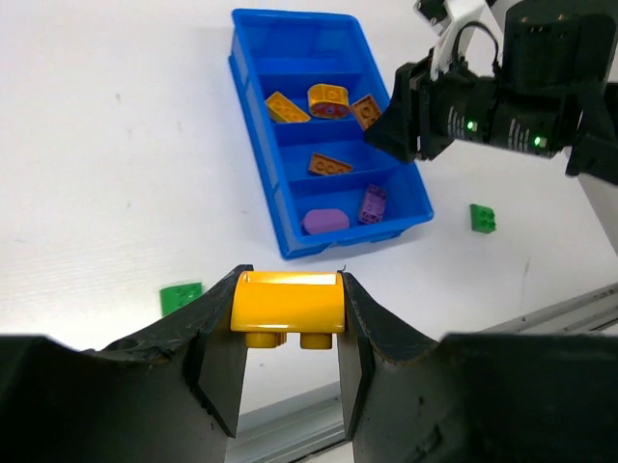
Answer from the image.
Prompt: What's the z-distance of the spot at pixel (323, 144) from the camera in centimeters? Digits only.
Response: 57.5

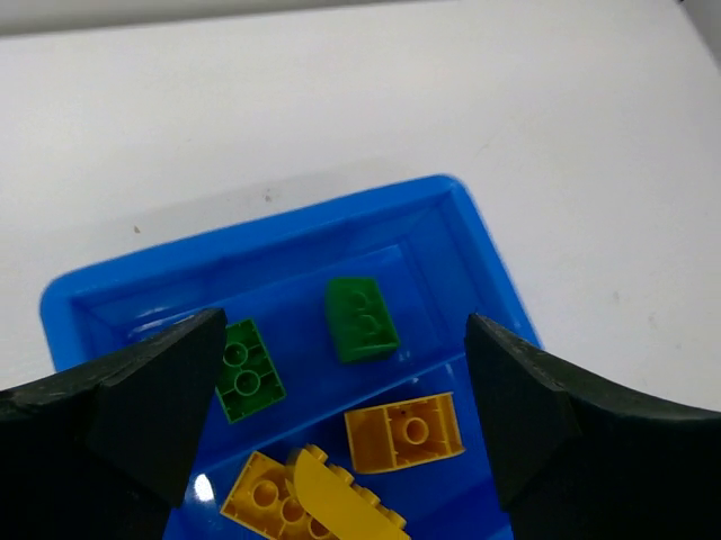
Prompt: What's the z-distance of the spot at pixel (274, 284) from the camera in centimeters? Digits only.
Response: 27.1

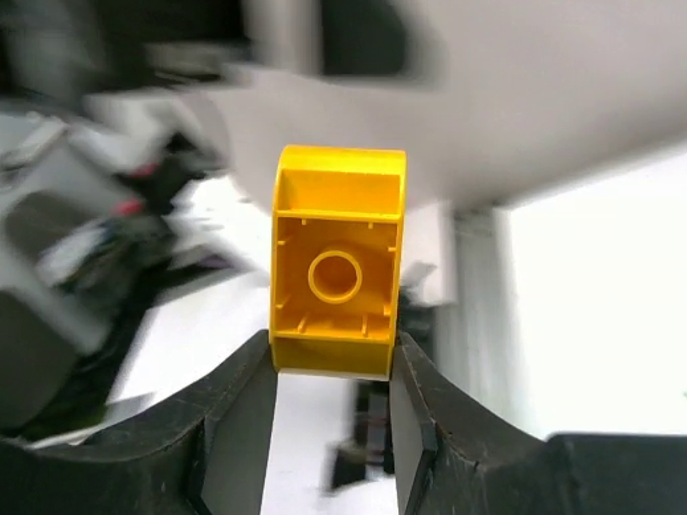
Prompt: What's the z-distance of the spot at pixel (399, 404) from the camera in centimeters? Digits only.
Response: 11.2

